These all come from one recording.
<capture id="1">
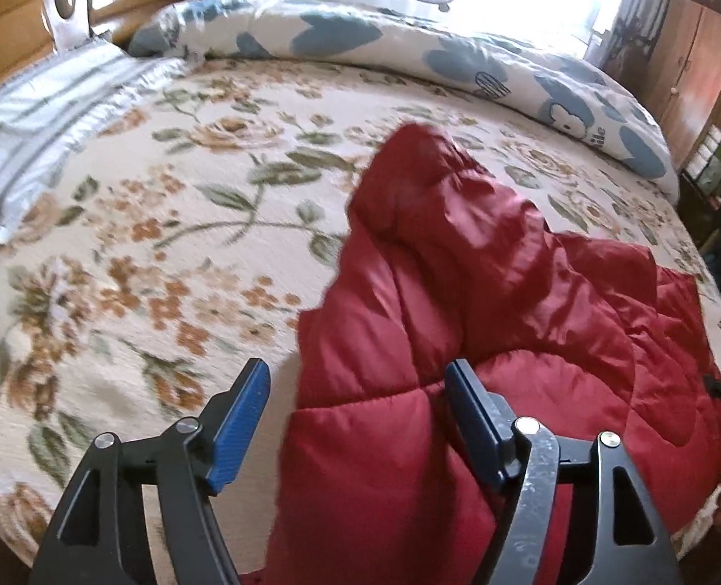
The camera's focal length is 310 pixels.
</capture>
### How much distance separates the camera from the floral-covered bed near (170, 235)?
270 millimetres

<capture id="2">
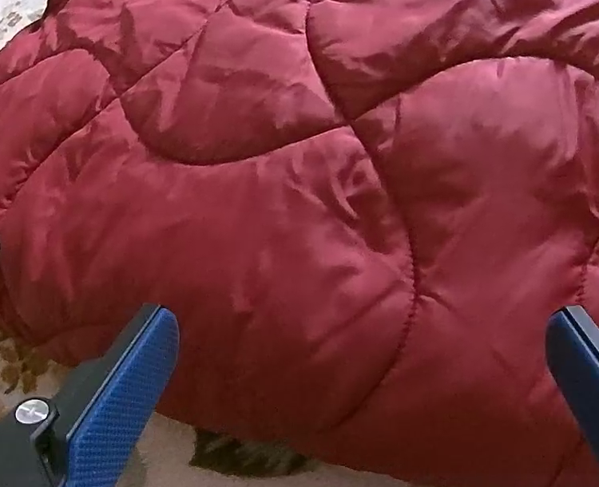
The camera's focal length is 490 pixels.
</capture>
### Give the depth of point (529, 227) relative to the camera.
162 millimetres

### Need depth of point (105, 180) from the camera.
211 millimetres

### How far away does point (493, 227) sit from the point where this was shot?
164 millimetres

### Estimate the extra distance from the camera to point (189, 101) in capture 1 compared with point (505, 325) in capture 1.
301 millimetres

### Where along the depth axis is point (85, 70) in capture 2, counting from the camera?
257 millimetres

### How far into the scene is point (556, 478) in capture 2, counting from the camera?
144 millimetres

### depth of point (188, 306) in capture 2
180 millimetres

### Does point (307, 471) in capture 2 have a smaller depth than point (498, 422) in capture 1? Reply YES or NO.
NO

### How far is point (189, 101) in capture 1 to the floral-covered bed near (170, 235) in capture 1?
381 millimetres

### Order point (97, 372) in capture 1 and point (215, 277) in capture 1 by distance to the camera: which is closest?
point (97, 372) in capture 1

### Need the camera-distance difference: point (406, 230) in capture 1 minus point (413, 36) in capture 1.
-415 millimetres

